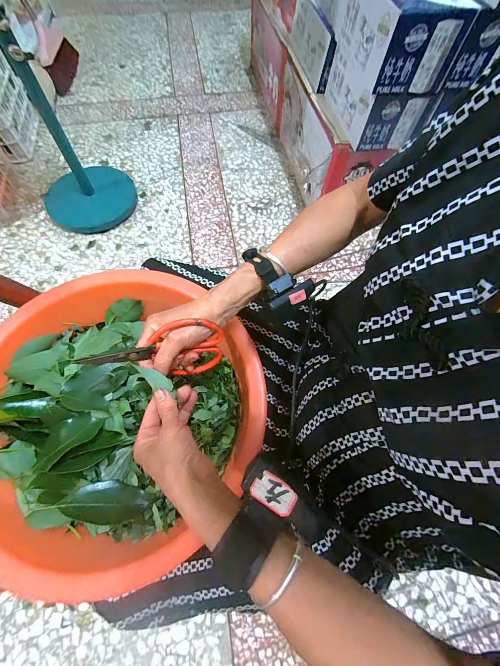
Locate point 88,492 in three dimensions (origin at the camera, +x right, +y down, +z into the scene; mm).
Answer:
(-195, 193, 350)

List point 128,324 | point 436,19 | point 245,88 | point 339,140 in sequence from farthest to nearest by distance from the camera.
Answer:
point 245,88 > point 339,140 > point 436,19 > point 128,324

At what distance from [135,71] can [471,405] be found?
6.910 ft

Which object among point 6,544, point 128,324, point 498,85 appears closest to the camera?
point 498,85

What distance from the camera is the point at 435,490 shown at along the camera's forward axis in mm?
179

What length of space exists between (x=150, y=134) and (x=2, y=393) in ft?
4.383

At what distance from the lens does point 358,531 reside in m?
0.321

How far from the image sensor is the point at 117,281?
445 mm

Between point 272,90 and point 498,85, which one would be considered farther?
point 272,90

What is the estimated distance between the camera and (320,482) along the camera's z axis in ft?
1.126

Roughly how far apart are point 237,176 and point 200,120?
43.5cm

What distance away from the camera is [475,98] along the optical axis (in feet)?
0.590

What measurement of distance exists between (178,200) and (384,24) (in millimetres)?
776

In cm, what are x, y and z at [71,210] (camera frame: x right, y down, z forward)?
(-65.5, -44.8, 105.9)

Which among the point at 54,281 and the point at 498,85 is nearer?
the point at 498,85

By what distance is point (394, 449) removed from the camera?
0.221 m

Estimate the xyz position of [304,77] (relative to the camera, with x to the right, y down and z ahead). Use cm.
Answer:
(18.6, -87.2, 98.5)

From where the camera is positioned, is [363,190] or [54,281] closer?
[363,190]

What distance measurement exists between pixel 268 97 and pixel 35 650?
79.54 inches

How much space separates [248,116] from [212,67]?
52.2cm

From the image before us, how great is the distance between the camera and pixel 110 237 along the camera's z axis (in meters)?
1.035

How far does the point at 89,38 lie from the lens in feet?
5.265

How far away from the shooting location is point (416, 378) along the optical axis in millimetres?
202
